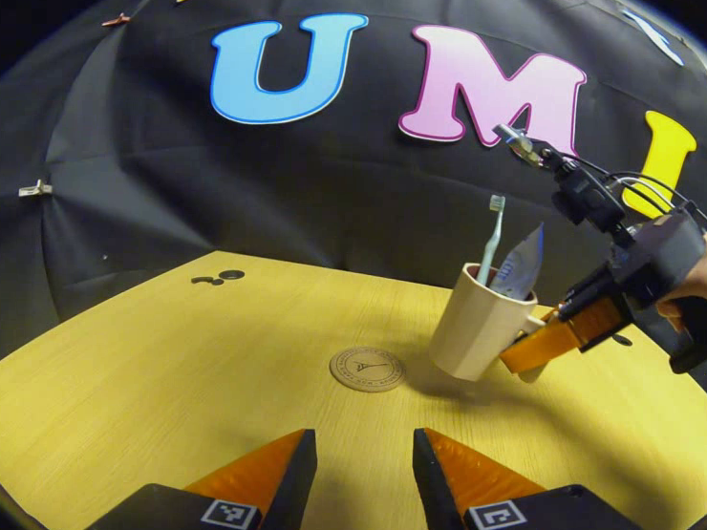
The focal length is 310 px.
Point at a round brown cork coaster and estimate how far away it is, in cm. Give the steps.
Position in the image: (368, 369)
Endpoints: (330, 369), (404, 369)
Apparent size = 404 - 330 = 74 px
Real size ~ 9.2 cm
Depth = focal length * real size / apparent size = 310 * 9.2 / 74 = 38.5 cm
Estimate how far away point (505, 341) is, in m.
0.264
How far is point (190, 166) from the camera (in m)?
0.538
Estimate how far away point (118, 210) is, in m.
0.524
